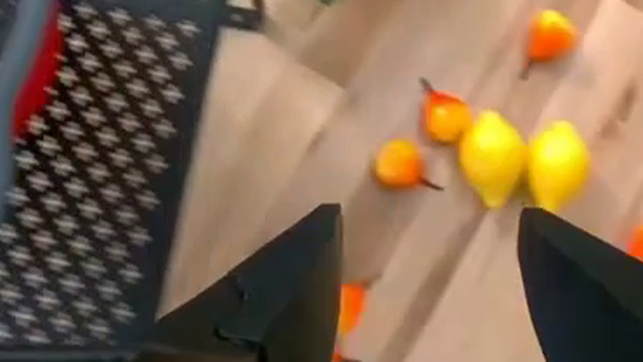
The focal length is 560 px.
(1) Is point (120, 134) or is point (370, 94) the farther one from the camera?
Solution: point (370, 94)
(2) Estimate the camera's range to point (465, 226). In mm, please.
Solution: approximately 387 mm
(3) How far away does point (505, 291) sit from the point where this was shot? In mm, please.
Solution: approximately 382 mm
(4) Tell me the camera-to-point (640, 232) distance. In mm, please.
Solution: approximately 367 mm
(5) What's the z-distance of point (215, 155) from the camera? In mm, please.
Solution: approximately 394 mm
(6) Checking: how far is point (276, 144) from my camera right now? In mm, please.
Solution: approximately 394 mm
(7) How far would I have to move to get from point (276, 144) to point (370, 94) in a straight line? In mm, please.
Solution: approximately 75 mm
